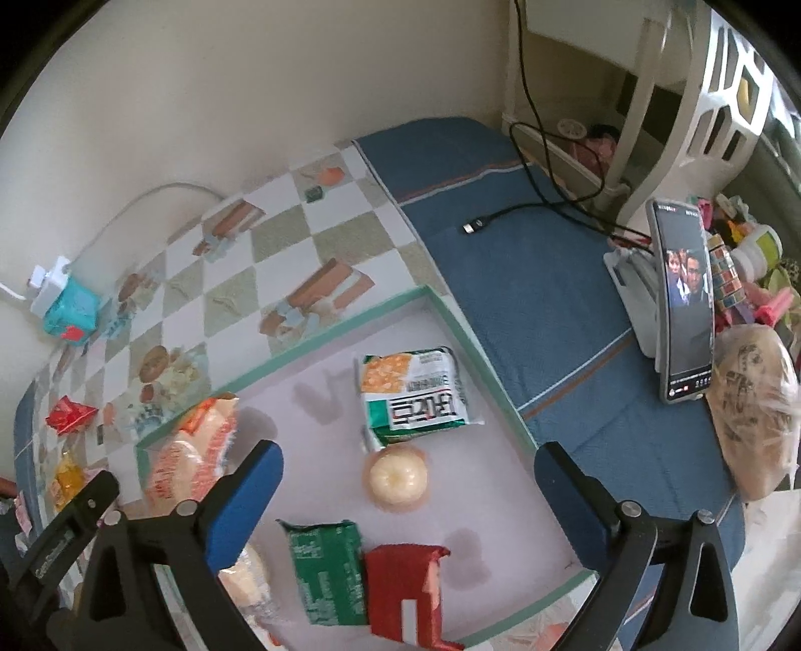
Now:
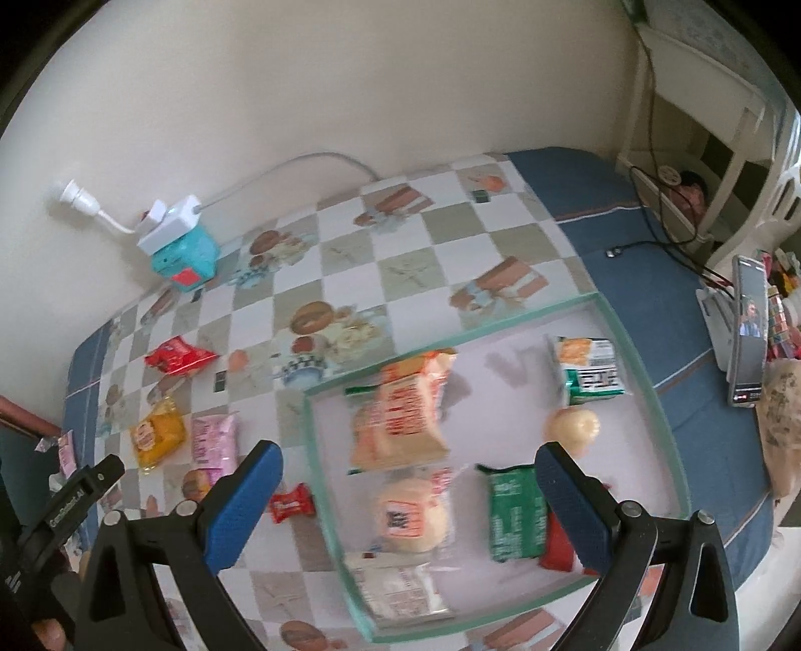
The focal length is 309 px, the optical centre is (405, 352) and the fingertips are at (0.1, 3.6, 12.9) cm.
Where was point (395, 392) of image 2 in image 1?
[164, 451]
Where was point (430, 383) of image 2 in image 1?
[213, 435]
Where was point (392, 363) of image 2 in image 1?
[183, 414]
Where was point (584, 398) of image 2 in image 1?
[403, 436]
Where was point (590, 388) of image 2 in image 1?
[407, 424]
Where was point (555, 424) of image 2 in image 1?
[370, 471]
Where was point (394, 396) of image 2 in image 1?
[162, 456]
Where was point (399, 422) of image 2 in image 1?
[159, 485]
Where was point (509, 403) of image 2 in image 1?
[318, 444]
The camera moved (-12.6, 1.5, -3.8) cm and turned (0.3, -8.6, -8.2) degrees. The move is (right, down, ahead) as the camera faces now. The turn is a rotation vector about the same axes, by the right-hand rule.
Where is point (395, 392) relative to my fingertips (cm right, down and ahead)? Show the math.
Same point in image 1: (164, 451)
Lens distortion: too large to triangulate
Estimated depth ≈ 19.7 cm
Right of the camera = (x - centre x) * depth / focal length = (395 - 405) * 19.7 / 309 = -0.6 cm
Down from the camera = (y - centre y) * depth / focal length = (392 - 352) * 19.7 / 309 = 2.6 cm
From the fingertips = (right, down, depth) - fingertips = (-0.6, 2.6, 19.7) - (0.1, 3.6, 12.9) = (-0.7, -1.0, 6.8) cm
Between the fingers? no
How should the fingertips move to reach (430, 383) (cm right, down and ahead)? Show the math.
Same point in image 1: (213, 435)
Lens distortion: too large to triangulate
Estimated depth ≈ 21.0 cm
Right of the camera = (x - centre x) * depth / focal length = (430 - 405) * 21.0 / 309 = 1.7 cm
Down from the camera = (y - centre y) * depth / focal length = (383 - 352) * 21.0 / 309 = 2.1 cm
From the fingertips = (right, down, depth) - fingertips = (1.7, 2.1, 21.0) - (0.1, 3.6, 12.9) = (1.6, -1.5, 8.1) cm
Between the fingers? no
